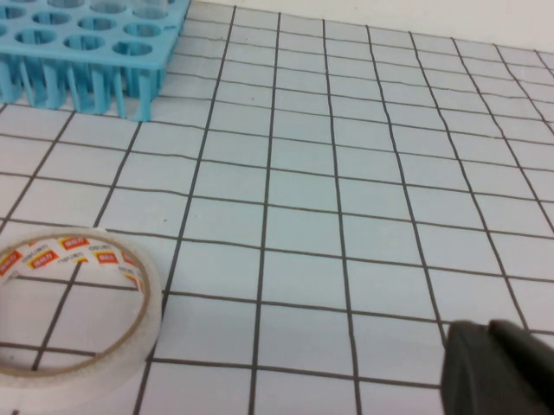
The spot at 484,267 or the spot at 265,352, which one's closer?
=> The spot at 265,352
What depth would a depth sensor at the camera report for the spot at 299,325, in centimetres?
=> 27.5 centimeters
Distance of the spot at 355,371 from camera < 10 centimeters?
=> No
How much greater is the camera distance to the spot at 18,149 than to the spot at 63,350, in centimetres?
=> 10.8 centimeters
